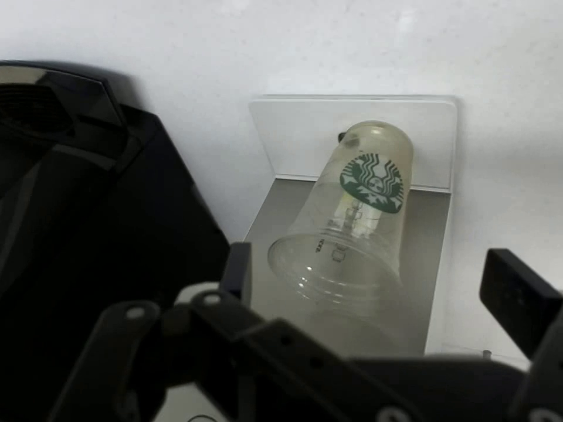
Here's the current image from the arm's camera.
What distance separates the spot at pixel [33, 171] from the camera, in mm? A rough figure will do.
434
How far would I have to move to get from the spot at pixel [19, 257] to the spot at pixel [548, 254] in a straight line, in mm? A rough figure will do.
499
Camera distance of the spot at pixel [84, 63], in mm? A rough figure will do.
464
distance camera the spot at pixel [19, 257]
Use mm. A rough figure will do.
373
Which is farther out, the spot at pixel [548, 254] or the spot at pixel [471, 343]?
spot at pixel [471, 343]
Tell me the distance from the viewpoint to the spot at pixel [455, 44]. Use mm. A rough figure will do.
307
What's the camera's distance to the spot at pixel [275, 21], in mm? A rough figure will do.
345
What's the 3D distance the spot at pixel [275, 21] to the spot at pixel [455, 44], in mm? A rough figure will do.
139
